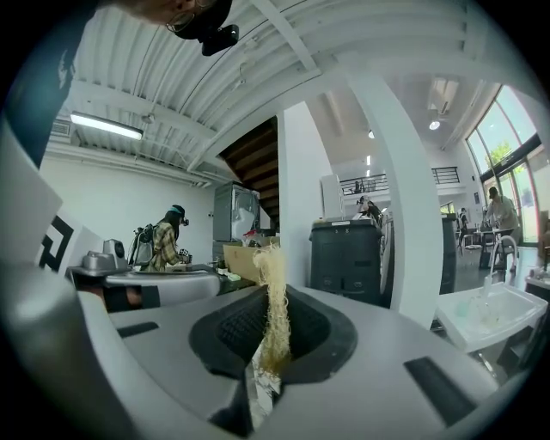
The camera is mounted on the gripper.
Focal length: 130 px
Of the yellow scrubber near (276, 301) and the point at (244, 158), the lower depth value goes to the yellow scrubber near (276, 301).
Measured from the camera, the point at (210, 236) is 3.22 meters away.
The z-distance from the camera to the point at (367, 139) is 3.38 meters.
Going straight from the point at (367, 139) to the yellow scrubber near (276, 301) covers 5.25 meters.
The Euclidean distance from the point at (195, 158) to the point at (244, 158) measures 0.92 meters.
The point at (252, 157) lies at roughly 2.10 meters from the camera.
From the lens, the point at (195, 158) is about 2.03 meters away.
